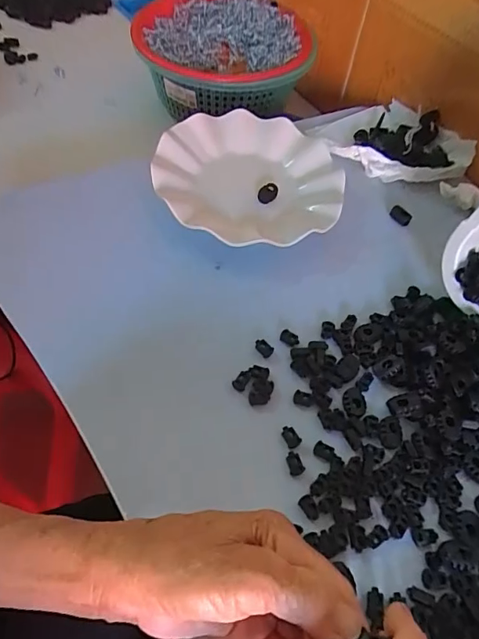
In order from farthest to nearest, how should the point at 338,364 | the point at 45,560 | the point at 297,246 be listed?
the point at 297,246
the point at 338,364
the point at 45,560

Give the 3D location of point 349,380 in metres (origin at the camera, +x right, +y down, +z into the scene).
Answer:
(0.084, 0.046, 0.352)

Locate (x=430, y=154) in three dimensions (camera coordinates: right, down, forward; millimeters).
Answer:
(210, -181, 506)

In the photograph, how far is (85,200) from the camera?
456 millimetres

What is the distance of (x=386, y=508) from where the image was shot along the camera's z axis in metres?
0.30

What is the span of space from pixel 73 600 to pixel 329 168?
1.361 ft

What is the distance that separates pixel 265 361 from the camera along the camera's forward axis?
35.8 cm

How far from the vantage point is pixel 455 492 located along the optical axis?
0.31 m

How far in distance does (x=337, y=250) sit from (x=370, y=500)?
0.693ft

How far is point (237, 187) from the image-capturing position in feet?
1.49

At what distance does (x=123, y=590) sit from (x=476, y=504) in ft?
0.77

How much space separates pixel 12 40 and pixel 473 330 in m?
0.83

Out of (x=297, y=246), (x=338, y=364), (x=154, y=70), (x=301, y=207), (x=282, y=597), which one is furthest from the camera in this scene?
(x=154, y=70)

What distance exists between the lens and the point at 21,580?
9.19 inches

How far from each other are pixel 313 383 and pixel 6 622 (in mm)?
336

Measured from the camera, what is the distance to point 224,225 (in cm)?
43.1

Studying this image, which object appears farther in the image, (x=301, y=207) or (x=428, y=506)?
(x=301, y=207)

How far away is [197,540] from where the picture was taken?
21.2 cm

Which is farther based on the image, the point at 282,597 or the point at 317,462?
the point at 317,462

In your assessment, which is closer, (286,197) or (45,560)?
(45,560)

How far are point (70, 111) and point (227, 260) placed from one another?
1.509 ft

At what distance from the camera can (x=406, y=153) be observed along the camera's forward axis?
0.50 metres

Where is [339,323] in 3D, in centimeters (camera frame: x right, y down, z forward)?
(8.3, 0.3, 38.2)
